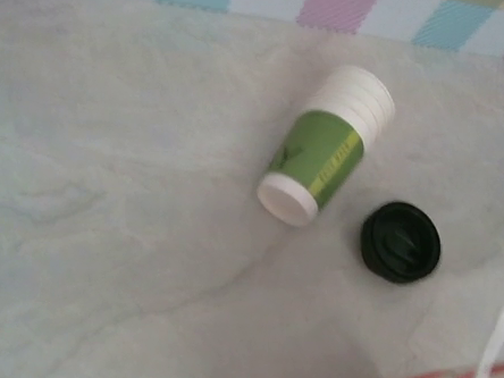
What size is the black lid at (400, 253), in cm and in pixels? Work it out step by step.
Real size ≈ 9.0 cm
Edges: (400, 202), (400, 283)
Size in the image = 283 - 202 = 81 px
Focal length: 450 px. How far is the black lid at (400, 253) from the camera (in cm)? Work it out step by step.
Distance from the camera = focal length × real size / size in the image = 450 × 9.0 / 81 = 50.0 cm
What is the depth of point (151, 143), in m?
0.44
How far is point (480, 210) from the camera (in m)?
0.57
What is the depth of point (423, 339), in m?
0.48
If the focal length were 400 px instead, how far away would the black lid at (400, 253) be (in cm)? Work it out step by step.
Distance from the camera = focal length × real size / size in the image = 400 × 9.0 / 81 = 44.4 cm
